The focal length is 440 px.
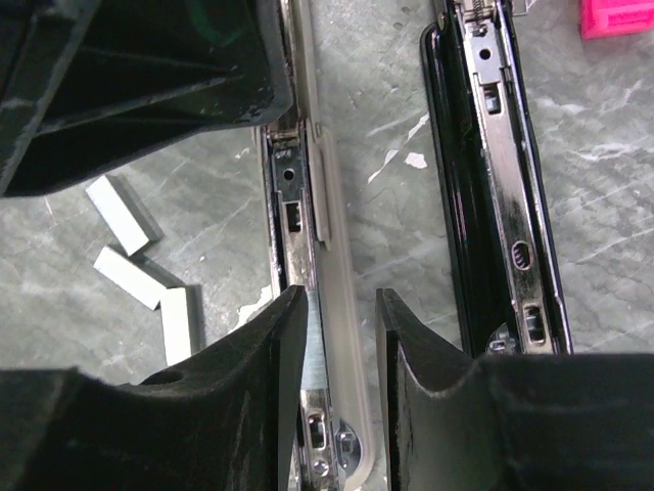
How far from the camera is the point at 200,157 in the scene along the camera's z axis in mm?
198

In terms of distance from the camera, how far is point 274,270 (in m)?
0.17

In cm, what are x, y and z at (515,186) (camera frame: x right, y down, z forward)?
(6.5, -2.0, 14.9)

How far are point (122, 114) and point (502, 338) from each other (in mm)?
146

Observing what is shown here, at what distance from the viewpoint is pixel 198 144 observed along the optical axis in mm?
198

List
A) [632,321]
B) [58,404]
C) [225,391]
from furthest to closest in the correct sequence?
1. [632,321]
2. [225,391]
3. [58,404]

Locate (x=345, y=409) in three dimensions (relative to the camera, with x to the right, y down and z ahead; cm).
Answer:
(0.8, 6.7, 18.2)

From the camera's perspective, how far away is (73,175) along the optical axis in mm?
93

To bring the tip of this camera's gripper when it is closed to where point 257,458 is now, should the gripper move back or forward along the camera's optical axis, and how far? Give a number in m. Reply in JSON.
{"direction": "back", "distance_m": 0.071}

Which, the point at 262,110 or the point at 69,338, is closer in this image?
the point at 262,110

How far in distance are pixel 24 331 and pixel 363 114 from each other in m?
0.19

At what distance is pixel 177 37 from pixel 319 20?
12.0 centimetres

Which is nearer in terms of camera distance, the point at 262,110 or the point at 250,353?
the point at 250,353

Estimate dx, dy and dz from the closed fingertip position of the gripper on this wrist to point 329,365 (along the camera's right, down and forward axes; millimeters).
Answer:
(-4, 28, 20)

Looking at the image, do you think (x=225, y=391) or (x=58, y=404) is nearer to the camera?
(x=58, y=404)

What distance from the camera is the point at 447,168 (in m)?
0.17

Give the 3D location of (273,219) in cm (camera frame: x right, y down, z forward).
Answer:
(-1.9, -0.9, 16.1)

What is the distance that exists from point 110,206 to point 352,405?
0.13 meters

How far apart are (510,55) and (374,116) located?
0.192ft

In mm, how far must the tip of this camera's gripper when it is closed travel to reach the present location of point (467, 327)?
59

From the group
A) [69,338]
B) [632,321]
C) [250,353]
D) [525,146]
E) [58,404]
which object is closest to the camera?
[58,404]

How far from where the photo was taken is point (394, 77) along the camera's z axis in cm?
18.2

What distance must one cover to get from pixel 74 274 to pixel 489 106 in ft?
0.63

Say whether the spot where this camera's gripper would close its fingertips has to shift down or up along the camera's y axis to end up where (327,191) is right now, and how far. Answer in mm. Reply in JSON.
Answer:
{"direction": "up", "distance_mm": 40}

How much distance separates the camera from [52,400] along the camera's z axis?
0.112 ft

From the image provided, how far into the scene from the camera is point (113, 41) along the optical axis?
0.08 meters

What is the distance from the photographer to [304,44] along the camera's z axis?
16.7cm
